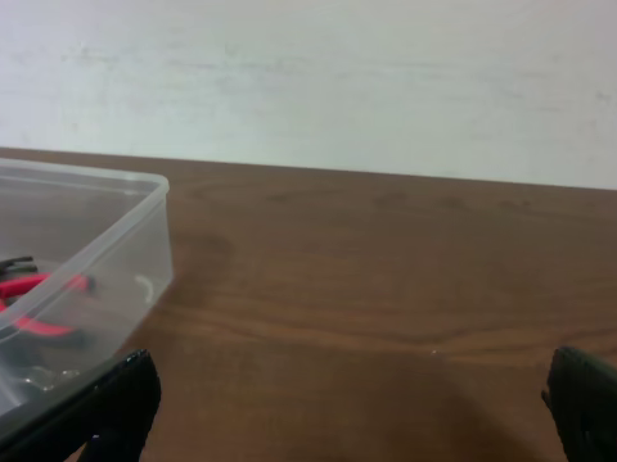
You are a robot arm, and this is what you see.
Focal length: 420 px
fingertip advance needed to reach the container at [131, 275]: 19.0 cm
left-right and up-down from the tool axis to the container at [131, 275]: Left by 15.7 cm, then down by 8.6 cm
